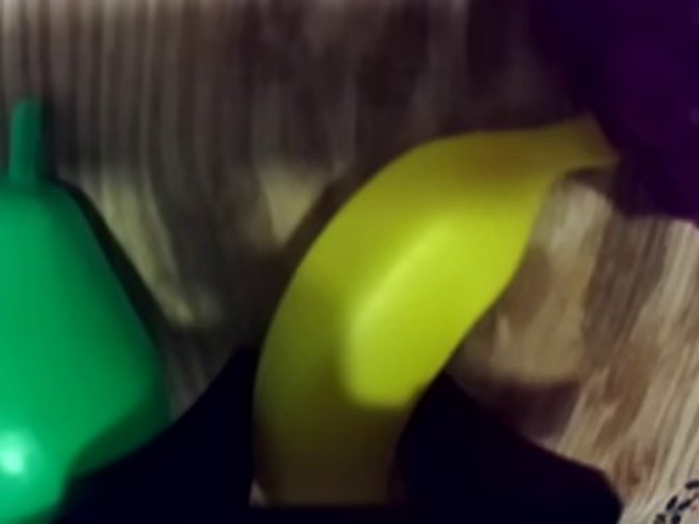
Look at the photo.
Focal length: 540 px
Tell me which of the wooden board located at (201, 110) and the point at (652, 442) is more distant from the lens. The point at (652, 442).
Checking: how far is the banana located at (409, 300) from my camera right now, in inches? 3.7 inches.
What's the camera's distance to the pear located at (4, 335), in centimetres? 7.8 centimetres.
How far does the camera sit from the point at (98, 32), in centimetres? 9.9 centimetres.
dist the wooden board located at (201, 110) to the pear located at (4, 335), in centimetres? 6.1 centimetres.
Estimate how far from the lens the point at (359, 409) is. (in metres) 0.097 metres.
